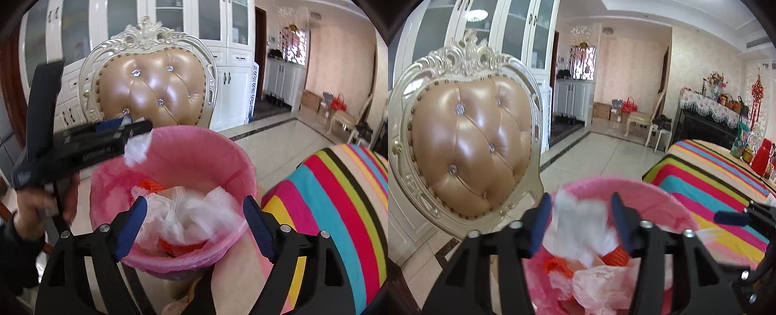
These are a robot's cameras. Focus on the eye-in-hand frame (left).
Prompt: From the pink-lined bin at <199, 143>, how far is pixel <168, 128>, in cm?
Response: That's roughly 6.6 centimetres.

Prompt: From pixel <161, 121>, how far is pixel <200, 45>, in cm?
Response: That's roughly 36.7 centimetres.

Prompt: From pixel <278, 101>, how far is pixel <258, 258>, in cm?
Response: That's roughly 321.4 centimetres.

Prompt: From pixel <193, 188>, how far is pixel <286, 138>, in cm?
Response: That's roughly 188.0 centimetres.

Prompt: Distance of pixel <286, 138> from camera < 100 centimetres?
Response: no

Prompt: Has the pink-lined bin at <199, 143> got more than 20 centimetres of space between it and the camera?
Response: yes

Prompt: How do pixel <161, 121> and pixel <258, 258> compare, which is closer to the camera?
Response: That would be pixel <258, 258>.

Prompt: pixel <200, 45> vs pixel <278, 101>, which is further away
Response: Looks like pixel <278, 101>.

